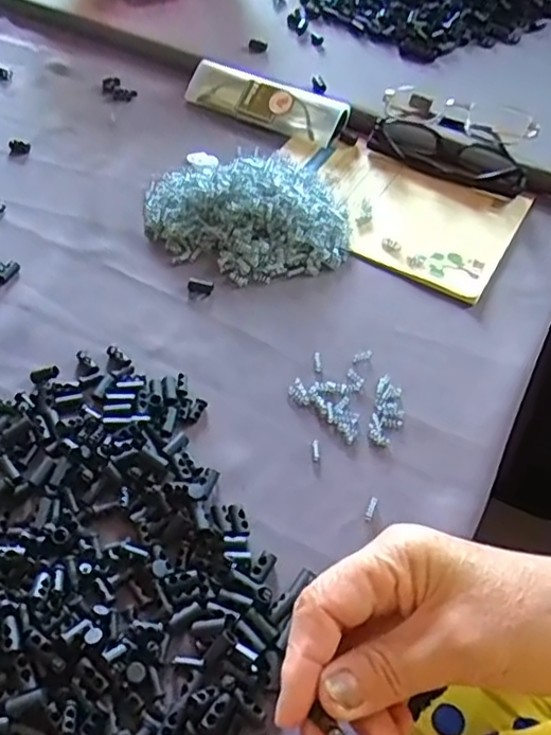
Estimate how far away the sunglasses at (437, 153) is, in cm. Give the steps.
Opposite edges: (370, 133), (526, 178)
True size ≈ 13.7 cm
Apparent size = sqrt((526 - 370)^2 + (178 - 133)^2) = 162 px
Focal length ≈ 660 px
Depth = focal length * true size / apparent size = 660 * 13.7 / 162 = 55.8 cm
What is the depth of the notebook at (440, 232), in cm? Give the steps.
Opposite edges: (322, 169), (508, 248)
True size ≈ 16.3 cm
Apparent size = sqrt((508 - 322)^2 + (248 - 169)^2) = 202 px
Depth = focal length * true size / apparent size = 660 * 16.3 / 202 = 53.3 cm
